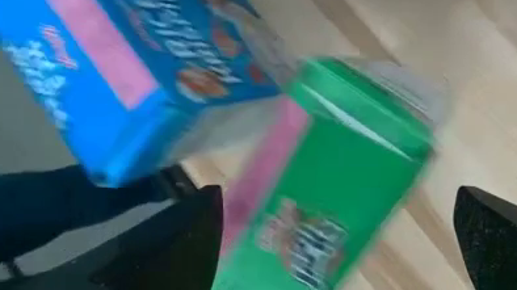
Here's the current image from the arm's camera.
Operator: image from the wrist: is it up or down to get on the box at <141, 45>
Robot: up
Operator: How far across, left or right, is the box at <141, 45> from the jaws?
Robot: left by 0.059 metres
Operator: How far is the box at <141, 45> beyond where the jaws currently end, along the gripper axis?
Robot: 0.034 metres
